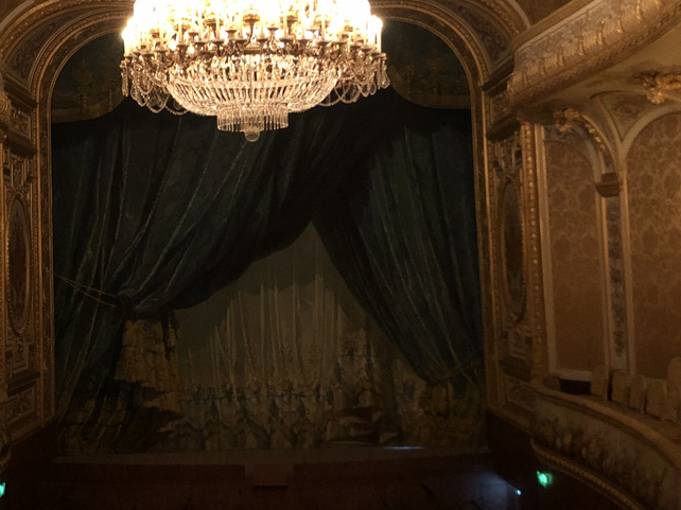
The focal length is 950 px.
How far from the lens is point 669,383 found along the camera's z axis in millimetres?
10229

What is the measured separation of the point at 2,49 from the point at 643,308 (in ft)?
25.4

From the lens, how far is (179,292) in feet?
42.1

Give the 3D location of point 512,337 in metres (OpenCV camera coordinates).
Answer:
(2.07, 0.99, 11.98)

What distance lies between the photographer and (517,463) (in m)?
11.6

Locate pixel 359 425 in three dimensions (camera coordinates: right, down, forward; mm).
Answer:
(232, 2328, 13267)

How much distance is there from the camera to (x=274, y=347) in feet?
44.4

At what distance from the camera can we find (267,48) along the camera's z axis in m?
6.51

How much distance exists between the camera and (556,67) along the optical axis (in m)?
9.31

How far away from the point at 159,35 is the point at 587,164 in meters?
6.17

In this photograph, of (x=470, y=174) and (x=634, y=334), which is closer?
(x=634, y=334)

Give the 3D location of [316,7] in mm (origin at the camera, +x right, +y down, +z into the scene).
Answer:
(-171, -1774, 6765)

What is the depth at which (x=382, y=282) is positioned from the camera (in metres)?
13.0

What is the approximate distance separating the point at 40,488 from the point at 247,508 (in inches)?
101

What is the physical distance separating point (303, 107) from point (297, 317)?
639 cm

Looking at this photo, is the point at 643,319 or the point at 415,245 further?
the point at 415,245

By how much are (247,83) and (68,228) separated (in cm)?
648

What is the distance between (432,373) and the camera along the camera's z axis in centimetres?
1291

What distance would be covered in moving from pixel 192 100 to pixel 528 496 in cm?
636

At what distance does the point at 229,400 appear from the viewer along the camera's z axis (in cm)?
1331

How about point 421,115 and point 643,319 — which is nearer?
point 643,319
